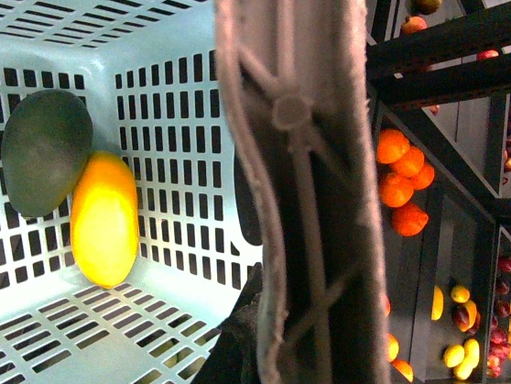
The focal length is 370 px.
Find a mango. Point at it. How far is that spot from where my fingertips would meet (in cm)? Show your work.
Where the fingertips would meet: pixel (277, 276), depth ~ 10.2 cm
Mango: pixel (104, 221), depth ~ 29.0 cm
Ahead = object depth - fingertip depth = 29.0 - 10.2 = 18.8 cm
Right of the fingertips ~ -12.1 cm
Down from the fingertips ~ -0.4 cm
Total distance = sqrt(ahead**2 + right**2 + down**2) = sqrt(18.8**2 + (-12.1)**2 + (-0.4)**2) = 22.4 cm
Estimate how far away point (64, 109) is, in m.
0.247
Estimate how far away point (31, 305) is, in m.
0.298
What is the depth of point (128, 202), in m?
0.303
